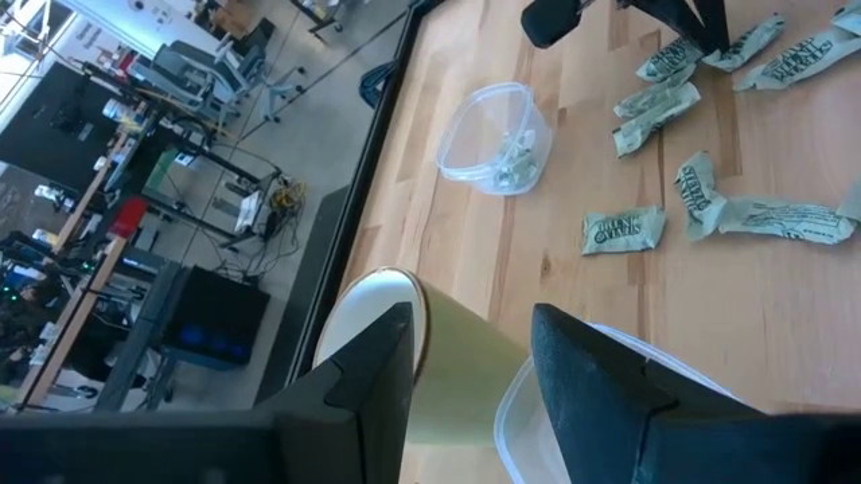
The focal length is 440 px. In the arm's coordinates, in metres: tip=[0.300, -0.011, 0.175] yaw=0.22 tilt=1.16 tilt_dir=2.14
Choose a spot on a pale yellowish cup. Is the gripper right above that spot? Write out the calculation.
Pale yellowish cup: at (471, 358)
Going straight down, the gripper lands at: (674, 462)
Error right in the image ≈ -0.070 m
Error up in the image ≈ 0.049 m
Image right, in the arm's axes = (cos(yaw), sin(yaw)) = (cos(0.22), sin(0.22)) = (0.976, 0.218)
Image up, in the arm's axes = (-sin(yaw), cos(yaw)) = (-0.218, 0.976)
Move = error right × image right + error up × image up = -0.070 × (0.976, 0.218) + 0.049 × (-0.218, 0.976) = (-0.079, 0.033) m
Target = tip + move = (0.300, -0.011) + (-0.079, 0.033) = (0.221, 0.022) m
Length of the move = √((-0.079)² + 0.033²) = 0.086 m
Lined up (within 0.02 m)? 0.086 ≥ 0.02, so no
